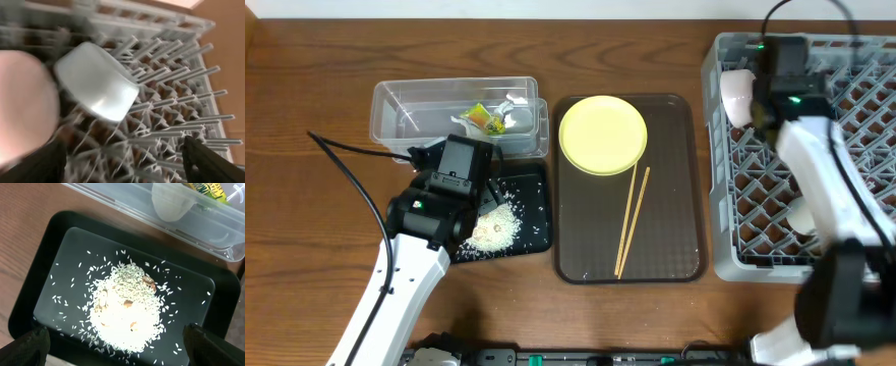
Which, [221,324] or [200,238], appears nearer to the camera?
[221,324]

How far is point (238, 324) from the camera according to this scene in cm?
25.8

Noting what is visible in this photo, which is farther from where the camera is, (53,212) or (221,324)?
(53,212)

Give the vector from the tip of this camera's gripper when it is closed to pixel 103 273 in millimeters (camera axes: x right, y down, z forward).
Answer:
(-24, -36, 157)

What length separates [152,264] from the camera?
257mm

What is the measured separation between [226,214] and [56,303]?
0.241 meters

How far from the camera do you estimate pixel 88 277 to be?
251mm

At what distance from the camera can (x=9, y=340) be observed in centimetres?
24.3

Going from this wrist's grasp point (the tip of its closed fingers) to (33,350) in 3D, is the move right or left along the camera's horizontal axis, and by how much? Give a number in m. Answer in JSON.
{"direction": "left", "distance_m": 0.040}

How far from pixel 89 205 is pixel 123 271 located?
119mm

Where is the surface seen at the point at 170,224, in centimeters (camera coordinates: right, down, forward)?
(7.2, -7.6, 25.2)

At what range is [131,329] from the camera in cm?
24.7

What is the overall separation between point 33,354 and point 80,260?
0.601 feet

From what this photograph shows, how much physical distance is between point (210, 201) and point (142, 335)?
0.190 metres

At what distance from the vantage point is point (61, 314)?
24.6cm

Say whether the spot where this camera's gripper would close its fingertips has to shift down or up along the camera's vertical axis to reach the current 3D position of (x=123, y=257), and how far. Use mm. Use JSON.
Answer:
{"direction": "up", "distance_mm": 60}

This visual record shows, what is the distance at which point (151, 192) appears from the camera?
7.59 inches

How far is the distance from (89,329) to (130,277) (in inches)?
3.94

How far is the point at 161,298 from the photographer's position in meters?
0.254

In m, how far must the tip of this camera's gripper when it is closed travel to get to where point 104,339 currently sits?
0.166

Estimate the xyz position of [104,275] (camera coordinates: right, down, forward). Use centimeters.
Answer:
(-2.7, 0.2, 25.2)

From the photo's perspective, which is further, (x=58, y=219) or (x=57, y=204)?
(x=57, y=204)

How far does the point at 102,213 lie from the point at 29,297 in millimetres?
167

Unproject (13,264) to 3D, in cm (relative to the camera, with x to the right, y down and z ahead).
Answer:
(-17.2, -1.6, 25.0)

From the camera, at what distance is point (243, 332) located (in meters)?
0.258
